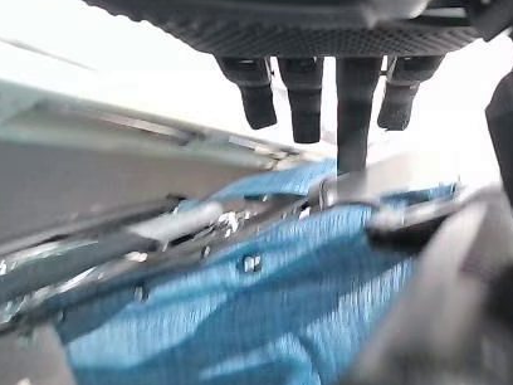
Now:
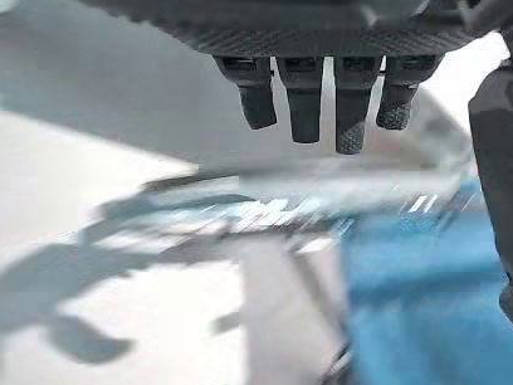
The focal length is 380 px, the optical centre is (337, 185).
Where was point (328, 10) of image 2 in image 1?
on the gripper
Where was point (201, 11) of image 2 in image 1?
on the gripper
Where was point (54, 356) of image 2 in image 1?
out of view
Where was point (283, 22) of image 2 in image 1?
on the gripper
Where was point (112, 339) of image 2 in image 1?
out of view
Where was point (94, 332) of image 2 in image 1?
out of view
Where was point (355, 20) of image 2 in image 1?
on the gripper
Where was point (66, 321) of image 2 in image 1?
out of view
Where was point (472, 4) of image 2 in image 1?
on the gripper
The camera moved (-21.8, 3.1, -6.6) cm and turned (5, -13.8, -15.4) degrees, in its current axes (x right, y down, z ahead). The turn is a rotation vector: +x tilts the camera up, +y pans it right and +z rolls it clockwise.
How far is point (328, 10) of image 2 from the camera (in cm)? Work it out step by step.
Match in image 1: it moves with the camera, so can't triangulate
Depth by eye: about 6.2 cm
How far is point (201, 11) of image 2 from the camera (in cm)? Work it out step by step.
Match in image 1: it moves with the camera, so can't triangulate
Depth by eye: about 6.1 cm
